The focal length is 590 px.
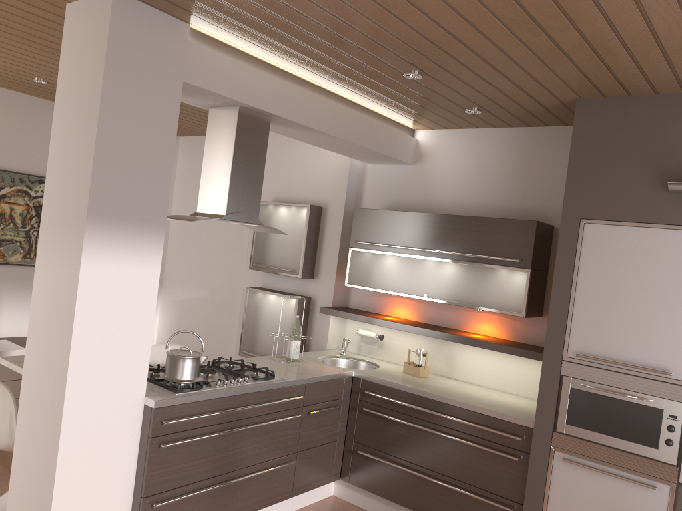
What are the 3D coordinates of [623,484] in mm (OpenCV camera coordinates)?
(1413, 1146, 2958)

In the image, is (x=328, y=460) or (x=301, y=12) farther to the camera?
(x=328, y=460)

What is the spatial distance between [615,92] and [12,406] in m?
3.53

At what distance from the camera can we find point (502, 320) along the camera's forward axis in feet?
13.2

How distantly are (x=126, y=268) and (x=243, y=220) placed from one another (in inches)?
31.2

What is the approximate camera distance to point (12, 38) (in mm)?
3424

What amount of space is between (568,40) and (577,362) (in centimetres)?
164

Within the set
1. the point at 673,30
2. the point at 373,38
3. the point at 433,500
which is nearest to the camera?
the point at 673,30

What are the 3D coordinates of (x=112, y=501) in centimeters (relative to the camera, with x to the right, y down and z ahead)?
(-107, 115, 276)

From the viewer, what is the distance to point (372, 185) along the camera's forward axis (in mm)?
4741

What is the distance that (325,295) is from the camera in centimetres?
477

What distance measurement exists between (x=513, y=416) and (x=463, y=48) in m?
2.02

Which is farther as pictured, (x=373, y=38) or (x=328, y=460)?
(x=328, y=460)

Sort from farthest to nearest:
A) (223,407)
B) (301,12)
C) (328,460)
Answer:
(328,460) → (223,407) → (301,12)

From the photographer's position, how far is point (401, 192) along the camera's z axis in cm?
457

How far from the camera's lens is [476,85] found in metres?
3.21

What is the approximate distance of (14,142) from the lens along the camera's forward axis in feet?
16.4

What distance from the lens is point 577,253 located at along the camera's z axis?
10.4 feet

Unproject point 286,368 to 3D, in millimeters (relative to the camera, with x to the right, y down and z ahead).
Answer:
(-360, 740, 3871)

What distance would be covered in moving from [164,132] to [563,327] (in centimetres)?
228

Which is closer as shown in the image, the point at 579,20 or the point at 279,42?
the point at 579,20

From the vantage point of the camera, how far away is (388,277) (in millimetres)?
4225

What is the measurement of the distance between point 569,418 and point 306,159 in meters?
2.92
